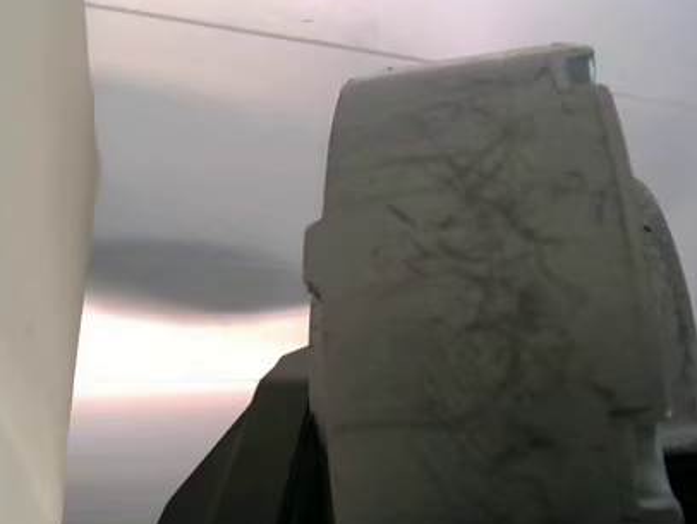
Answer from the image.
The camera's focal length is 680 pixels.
Query: What's the straight distance from the spot at pixel (335, 440) over to the motor housing at pixel (484, 373)?
Result: 1.5 centimetres.
Query: Estimate the distance between the camera and the spot at pixel (335, 440).
Result: 6.2 centimetres.
Query: How far from the camera would you say the motor housing at pixel (484, 373) is?
Result: 6.0 centimetres.
Query: The spot at pixel (454, 425) or the spot at pixel (407, 93), which one's closer?
Result: The spot at pixel (454, 425).
Query: Along the viewing direction, how far away is the spot at pixel (517, 62)?
Result: 7.9 centimetres.
